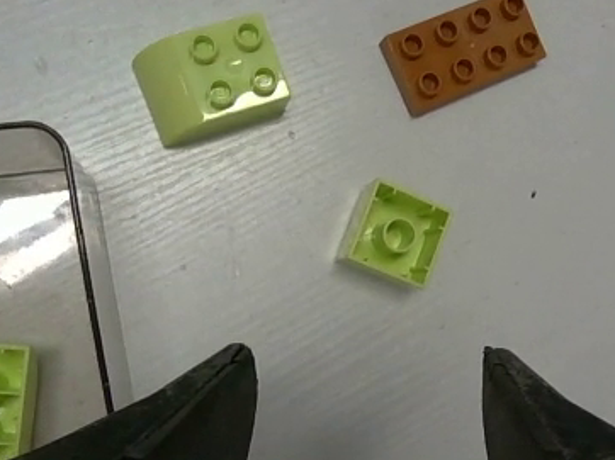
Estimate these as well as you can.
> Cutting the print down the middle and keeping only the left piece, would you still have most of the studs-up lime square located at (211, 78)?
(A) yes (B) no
A
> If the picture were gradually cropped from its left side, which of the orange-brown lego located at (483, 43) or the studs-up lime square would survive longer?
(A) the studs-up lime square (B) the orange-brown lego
B
